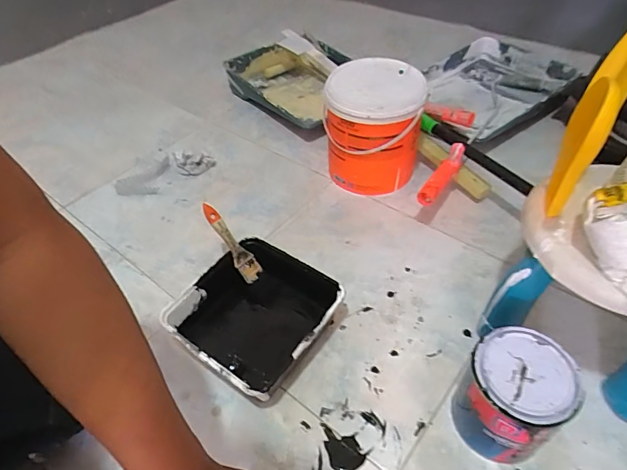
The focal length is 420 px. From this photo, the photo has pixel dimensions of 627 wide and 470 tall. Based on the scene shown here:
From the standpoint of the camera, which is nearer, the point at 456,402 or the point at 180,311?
the point at 456,402

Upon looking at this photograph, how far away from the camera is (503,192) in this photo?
29.79 inches

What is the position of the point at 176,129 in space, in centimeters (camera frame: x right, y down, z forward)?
(-31.9, -24.5, 98.4)

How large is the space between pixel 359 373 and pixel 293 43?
0.825 metres

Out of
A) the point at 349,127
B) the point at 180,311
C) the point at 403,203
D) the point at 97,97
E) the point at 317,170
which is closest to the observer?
the point at 180,311

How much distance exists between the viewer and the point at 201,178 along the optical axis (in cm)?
87.8

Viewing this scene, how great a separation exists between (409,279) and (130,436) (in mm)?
474

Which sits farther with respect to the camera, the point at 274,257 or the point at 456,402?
the point at 274,257

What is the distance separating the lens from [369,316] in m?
0.644

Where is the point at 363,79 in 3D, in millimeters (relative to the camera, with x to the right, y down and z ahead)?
(94, -293, 796)

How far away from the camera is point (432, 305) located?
652 mm

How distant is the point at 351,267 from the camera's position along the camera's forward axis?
2.327 ft

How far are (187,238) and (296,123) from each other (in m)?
0.366

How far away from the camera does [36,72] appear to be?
1.236 metres

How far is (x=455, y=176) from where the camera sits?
0.780m

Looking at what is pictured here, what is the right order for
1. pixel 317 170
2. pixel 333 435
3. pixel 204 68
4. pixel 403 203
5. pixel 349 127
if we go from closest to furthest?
pixel 333 435 → pixel 349 127 → pixel 403 203 → pixel 317 170 → pixel 204 68

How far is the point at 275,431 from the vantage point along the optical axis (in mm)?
538

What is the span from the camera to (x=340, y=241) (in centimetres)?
74.9

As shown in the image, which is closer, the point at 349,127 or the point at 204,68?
the point at 349,127

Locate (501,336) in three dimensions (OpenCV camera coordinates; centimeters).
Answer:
(20.9, 11.3, 47.2)

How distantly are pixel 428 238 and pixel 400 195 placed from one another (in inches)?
4.40

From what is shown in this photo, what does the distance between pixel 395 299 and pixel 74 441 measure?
0.482 m

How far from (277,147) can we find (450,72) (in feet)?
1.648
